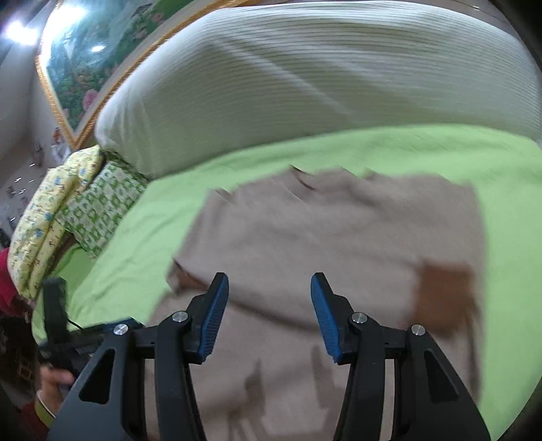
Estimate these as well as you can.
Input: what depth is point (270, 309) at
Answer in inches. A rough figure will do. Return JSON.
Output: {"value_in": 9}
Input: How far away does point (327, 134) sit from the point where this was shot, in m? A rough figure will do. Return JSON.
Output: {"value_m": 0.41}
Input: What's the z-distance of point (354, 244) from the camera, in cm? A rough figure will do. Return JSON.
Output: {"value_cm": 26}
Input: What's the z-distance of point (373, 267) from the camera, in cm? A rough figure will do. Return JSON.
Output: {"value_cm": 22}
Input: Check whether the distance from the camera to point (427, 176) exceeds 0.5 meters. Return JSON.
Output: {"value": false}
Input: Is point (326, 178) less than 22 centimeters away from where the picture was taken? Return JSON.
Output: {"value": false}
